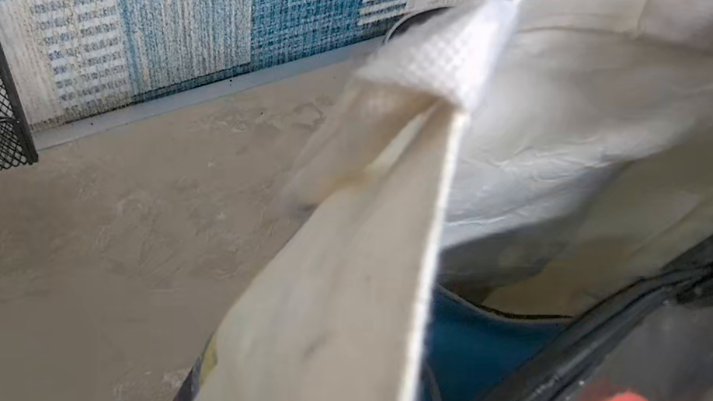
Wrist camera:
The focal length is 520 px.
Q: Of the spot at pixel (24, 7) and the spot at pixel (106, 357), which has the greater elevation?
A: spot at pixel (24, 7)
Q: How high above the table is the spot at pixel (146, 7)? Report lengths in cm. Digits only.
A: 6.7
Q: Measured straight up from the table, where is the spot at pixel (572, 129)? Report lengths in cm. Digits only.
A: 22.7
